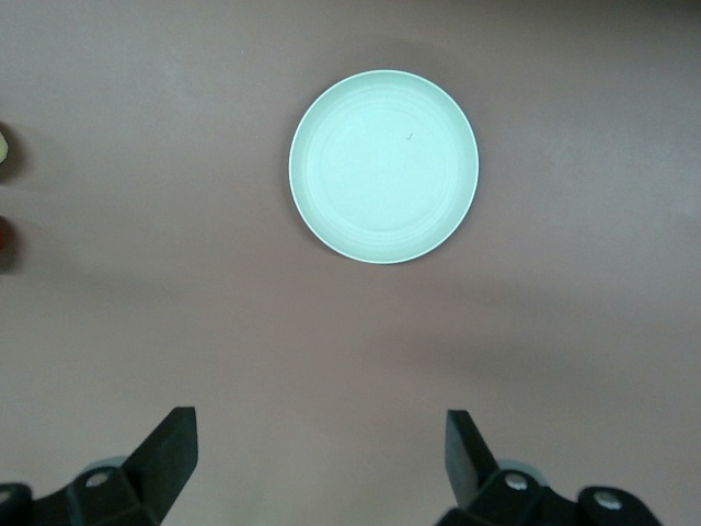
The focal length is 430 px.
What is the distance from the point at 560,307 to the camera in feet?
1.828

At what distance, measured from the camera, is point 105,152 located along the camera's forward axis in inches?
20.73

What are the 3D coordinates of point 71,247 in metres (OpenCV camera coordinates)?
(-0.371, -0.023, 0.553)

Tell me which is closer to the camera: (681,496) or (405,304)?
(405,304)

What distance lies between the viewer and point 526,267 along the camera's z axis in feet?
1.795

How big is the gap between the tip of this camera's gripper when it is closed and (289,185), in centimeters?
40.5

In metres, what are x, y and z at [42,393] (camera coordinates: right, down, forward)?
(-0.443, 0.184, 0.598)

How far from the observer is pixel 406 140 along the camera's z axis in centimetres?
51.2

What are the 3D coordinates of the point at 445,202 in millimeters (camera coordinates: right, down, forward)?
(113, -77, 522)

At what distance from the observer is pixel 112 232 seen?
54.8 cm

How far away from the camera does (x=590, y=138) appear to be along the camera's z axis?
0.513m

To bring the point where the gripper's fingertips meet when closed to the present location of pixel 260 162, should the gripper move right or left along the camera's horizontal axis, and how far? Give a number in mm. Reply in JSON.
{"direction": "left", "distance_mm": 105}

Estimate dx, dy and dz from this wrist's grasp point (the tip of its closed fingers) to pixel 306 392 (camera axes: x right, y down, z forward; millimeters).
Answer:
(-55, 119, 426)

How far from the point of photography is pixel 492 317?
22.11 inches

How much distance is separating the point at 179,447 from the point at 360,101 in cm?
45.0

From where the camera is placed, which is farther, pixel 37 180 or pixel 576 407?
pixel 576 407

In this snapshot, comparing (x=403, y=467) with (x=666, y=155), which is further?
(x=403, y=467)

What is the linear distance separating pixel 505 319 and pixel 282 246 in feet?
1.017

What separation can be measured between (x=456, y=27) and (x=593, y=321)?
0.411 meters

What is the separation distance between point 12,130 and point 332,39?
41.2cm

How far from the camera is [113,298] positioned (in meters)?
0.567

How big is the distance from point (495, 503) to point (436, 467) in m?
0.575

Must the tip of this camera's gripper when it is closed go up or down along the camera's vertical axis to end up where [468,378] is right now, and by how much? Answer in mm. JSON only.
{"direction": "down", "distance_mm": 97}

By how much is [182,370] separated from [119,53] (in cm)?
41.2

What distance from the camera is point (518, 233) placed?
538 millimetres
